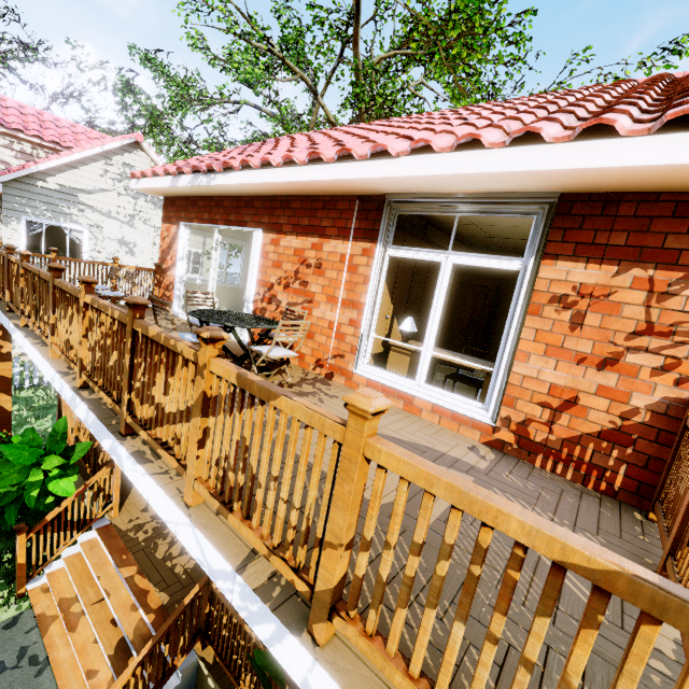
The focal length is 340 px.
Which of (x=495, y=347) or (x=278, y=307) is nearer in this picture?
(x=278, y=307)

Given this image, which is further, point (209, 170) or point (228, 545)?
point (209, 170)

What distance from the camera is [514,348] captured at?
364cm

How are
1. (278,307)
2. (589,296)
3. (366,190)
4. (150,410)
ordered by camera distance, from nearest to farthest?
(150,410)
(589,296)
(366,190)
(278,307)

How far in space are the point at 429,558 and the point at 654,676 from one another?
106 centimetres

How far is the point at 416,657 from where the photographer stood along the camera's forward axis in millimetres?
1202

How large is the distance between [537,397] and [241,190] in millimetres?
5510

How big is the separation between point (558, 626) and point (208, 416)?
2.16 m

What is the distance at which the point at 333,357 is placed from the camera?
205 inches

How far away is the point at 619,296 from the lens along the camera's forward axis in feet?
10.2

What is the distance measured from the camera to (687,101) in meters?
2.60

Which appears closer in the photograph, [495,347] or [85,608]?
[85,608]

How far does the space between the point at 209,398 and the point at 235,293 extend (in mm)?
9044

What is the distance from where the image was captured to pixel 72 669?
4188 millimetres

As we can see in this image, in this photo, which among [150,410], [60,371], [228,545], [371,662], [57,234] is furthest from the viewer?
[57,234]

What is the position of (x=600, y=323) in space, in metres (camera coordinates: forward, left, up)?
(3.19, -2.37, 0.19)

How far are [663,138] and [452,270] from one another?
5.30 m

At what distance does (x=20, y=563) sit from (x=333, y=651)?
5.99 metres

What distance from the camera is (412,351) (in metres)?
4.61

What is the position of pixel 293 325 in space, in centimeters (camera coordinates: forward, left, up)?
(573, 85, 31)

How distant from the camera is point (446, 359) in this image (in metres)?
4.28

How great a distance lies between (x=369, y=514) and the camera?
131 centimetres

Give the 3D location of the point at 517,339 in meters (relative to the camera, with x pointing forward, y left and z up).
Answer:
(3.61, -1.81, 0.05)
